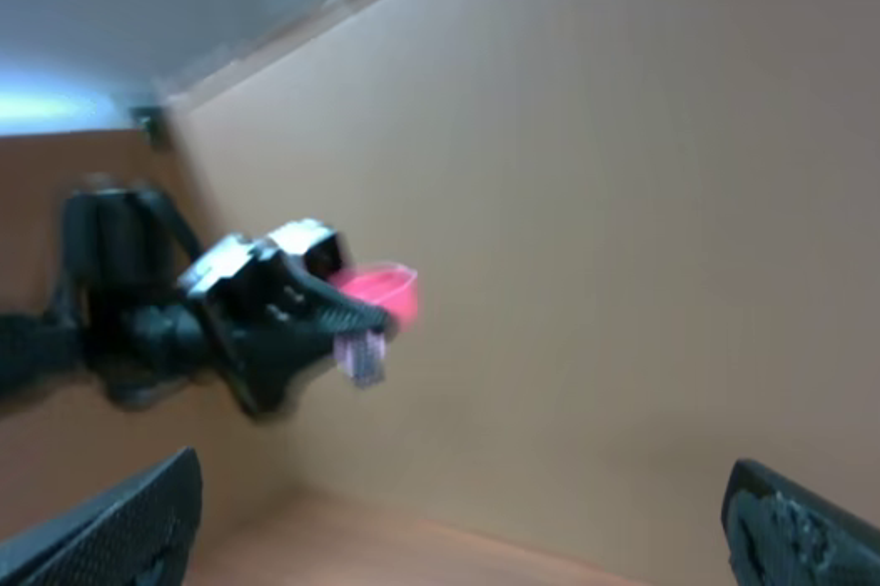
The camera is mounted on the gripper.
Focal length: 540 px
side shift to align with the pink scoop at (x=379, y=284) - left: 6.6 centimetres
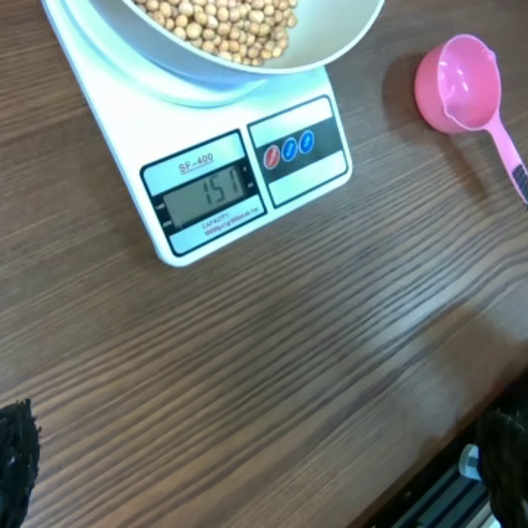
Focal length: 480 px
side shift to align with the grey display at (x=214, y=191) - left: 3.2 centimetres
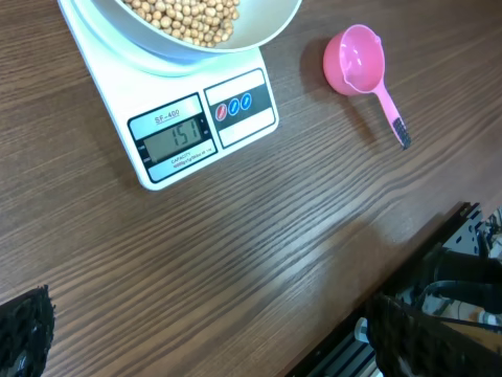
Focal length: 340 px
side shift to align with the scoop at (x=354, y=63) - right: 15.6 centimetres
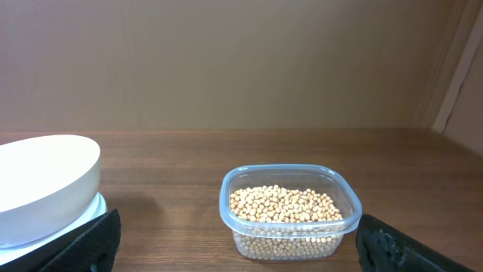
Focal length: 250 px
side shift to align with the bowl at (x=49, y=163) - left: 28.0 centimetres
